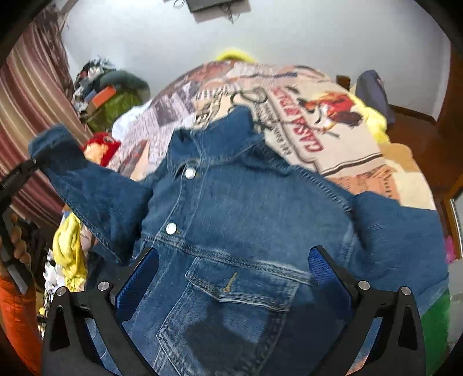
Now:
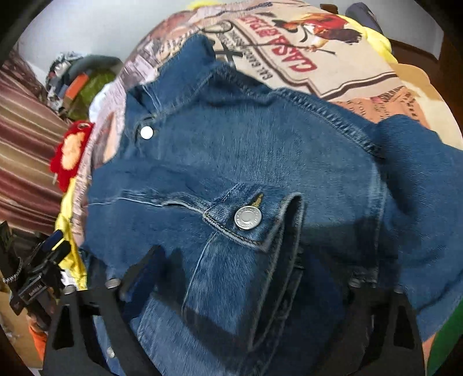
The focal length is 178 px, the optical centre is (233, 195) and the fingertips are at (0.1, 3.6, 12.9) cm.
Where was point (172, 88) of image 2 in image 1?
[217, 145]
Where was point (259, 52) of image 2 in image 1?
[284, 130]
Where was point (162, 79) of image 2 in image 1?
[208, 133]
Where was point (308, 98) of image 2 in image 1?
[313, 174]
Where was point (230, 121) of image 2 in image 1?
[258, 183]
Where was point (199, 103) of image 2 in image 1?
[237, 164]
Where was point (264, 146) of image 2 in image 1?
[280, 204]
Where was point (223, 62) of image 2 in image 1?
[260, 136]
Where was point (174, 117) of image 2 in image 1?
[216, 169]
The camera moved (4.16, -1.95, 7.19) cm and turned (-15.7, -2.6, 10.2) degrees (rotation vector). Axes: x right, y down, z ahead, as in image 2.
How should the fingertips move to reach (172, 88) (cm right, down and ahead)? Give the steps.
Same point in image 1: (217, 145)
Lens distortion: too large to triangulate
Depth ~ 18.6 cm
Right of the camera ~ -7.8 cm
Down from the camera ~ -13.5 cm
Offset = (right, down, depth) - fingertips = (-7.8, -13.5, 18.6) - (0.1, 3.6, 12.9) = (-7.9, -17.1, 5.7) cm
Between the fingers? no
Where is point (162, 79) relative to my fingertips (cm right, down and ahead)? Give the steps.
Same point in image 1: (208, 133)
Lens distortion: too large to triangulate
Depth ~ 19.2 cm
Right of the camera ~ -9.7 cm
Down from the camera ~ -15.9 cm
Offset = (right, down, depth) - fingertips = (-9.7, -15.9, 19.2) - (0.1, 3.6, 12.9) = (-9.8, -19.5, 6.3) cm
Between the fingers? no
